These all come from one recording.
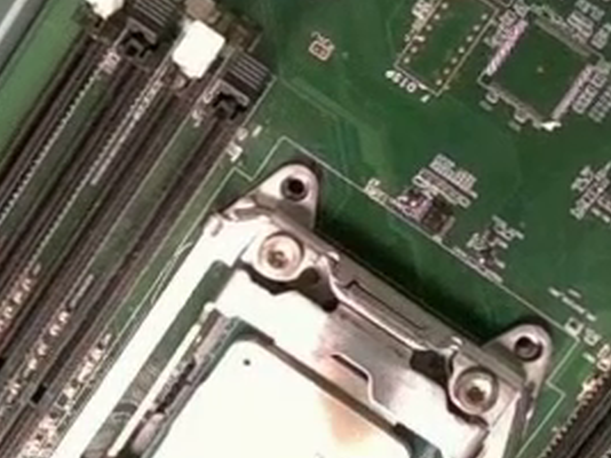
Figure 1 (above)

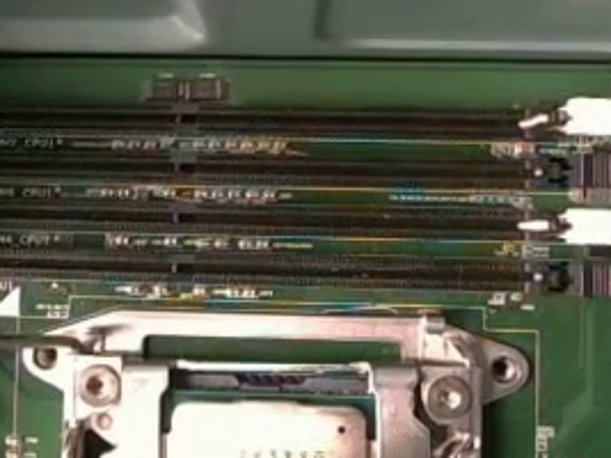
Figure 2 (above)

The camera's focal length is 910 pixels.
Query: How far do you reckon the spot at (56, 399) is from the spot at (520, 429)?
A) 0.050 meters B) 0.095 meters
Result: B
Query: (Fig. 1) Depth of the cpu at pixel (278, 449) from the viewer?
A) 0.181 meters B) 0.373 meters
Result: A
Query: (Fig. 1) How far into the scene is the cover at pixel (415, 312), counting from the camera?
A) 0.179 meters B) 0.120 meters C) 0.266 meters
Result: A
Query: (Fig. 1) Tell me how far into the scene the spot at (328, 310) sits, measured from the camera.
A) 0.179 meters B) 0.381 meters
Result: A
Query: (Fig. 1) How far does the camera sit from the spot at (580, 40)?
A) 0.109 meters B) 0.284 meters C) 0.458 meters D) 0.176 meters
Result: D
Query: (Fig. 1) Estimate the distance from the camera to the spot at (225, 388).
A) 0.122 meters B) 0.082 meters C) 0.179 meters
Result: C
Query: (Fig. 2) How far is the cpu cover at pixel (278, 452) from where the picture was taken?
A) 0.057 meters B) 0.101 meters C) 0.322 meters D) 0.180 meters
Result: D
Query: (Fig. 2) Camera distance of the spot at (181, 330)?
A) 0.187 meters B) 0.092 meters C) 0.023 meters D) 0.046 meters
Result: A
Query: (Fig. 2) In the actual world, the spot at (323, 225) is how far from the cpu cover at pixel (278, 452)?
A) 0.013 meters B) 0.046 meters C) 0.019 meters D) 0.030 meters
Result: B
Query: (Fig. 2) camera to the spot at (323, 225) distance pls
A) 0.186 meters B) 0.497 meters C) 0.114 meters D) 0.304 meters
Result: A
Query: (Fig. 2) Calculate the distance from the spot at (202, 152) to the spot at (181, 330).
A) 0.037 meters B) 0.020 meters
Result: A
